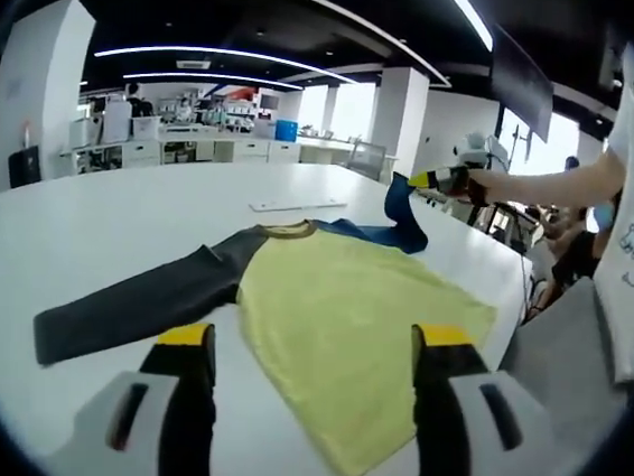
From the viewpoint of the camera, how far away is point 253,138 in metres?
2.490

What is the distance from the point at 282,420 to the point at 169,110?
263.05 inches

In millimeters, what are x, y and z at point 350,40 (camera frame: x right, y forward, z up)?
(660, 3283, 3720)

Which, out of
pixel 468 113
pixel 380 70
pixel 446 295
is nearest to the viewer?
pixel 446 295

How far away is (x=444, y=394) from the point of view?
58 millimetres

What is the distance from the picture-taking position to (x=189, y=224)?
0.440 meters

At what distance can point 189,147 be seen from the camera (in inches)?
165.55

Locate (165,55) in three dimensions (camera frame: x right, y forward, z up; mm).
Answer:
(-3658, 3470, 4362)

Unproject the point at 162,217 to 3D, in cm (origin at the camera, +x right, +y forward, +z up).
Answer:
(-34.2, 44.2, 4.1)

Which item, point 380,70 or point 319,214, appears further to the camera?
point 380,70

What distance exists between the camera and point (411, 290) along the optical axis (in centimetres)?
36.6

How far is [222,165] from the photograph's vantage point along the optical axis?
3.164 ft

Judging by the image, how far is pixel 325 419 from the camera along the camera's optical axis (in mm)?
166

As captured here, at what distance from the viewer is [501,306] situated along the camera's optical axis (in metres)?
0.347

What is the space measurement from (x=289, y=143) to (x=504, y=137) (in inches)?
168.52

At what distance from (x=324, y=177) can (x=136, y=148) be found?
189.1 cm

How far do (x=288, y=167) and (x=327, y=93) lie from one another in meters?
6.360

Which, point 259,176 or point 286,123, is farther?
point 286,123

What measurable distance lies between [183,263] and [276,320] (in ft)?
0.579

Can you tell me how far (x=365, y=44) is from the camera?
3159 mm

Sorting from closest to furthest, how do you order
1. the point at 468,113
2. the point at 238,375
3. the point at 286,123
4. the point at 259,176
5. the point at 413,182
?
1. the point at 238,375
2. the point at 413,182
3. the point at 259,176
4. the point at 286,123
5. the point at 468,113

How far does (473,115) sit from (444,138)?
3.013ft

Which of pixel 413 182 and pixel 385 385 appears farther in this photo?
pixel 413 182
